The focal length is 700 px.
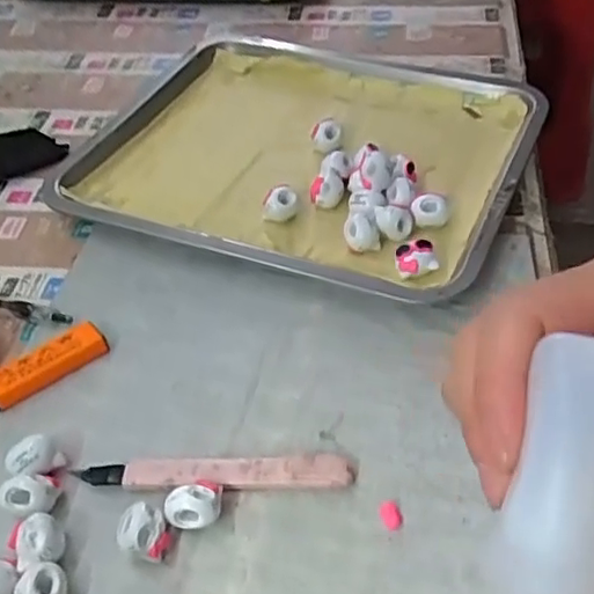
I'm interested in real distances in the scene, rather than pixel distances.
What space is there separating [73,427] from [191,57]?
392 mm

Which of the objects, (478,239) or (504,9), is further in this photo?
(504,9)

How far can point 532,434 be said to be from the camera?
149 mm

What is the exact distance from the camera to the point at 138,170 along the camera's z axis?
55.4 cm

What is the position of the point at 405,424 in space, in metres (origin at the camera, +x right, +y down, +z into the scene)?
(0.058, 0.068, 0.365)

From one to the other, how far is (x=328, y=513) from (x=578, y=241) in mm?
1538

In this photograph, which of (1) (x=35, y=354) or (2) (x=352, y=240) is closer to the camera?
(1) (x=35, y=354)

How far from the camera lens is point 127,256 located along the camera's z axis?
0.495 meters

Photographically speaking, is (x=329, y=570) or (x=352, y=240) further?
(x=352, y=240)

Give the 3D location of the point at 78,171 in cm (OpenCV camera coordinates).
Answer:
(-16.7, -9.5, 56.5)

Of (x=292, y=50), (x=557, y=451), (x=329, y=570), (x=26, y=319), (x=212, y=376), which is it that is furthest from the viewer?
(x=292, y=50)

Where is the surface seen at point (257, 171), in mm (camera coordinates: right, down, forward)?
(-29, -93, 540)

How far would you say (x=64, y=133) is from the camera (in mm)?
611

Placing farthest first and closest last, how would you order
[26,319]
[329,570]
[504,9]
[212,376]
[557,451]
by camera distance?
[504,9], [26,319], [212,376], [329,570], [557,451]

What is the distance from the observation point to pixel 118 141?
58.2 centimetres

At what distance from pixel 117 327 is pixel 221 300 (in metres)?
0.066

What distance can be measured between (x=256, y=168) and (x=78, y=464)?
0.878 ft

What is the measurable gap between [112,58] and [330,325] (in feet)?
1.357

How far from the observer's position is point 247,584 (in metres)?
0.309

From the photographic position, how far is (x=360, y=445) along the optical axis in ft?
1.177

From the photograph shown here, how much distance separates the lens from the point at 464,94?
59.4cm

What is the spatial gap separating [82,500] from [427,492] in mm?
172

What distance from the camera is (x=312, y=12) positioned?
0.745 meters
